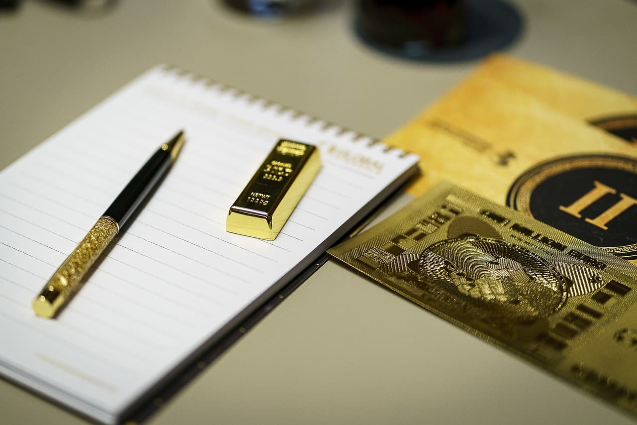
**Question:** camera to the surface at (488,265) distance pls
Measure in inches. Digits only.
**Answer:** 17.9

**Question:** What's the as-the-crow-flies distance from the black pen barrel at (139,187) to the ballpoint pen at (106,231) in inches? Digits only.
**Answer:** 1.3

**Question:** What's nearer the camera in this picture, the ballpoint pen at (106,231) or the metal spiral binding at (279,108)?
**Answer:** ballpoint pen

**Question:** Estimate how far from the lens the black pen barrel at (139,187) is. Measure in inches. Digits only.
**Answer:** 18.8

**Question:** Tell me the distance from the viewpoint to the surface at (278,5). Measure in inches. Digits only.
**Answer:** 26.4

